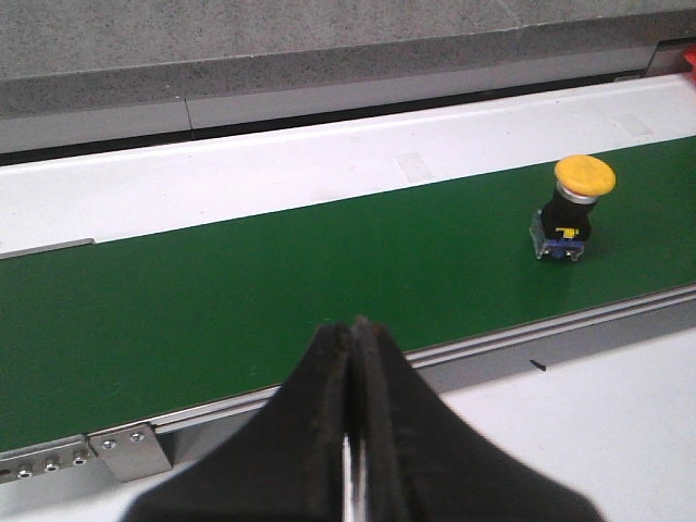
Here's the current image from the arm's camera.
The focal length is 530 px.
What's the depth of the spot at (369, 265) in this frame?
15.4 inches
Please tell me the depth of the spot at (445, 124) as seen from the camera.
24.8 inches
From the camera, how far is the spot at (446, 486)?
2.5 inches
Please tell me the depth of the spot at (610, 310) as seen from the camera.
14.7 inches
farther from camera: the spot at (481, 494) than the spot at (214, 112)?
no
